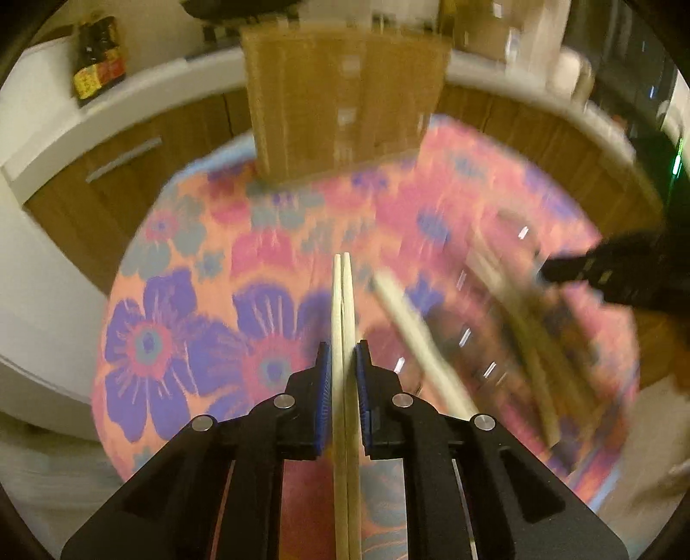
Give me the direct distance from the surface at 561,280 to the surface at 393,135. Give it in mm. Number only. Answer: 206
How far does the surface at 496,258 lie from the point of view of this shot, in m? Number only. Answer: 0.215
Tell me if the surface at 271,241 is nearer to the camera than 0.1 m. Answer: no
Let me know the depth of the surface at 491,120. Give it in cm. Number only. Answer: 52.5
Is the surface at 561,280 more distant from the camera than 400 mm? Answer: no
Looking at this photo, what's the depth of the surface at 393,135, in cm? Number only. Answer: 23.4
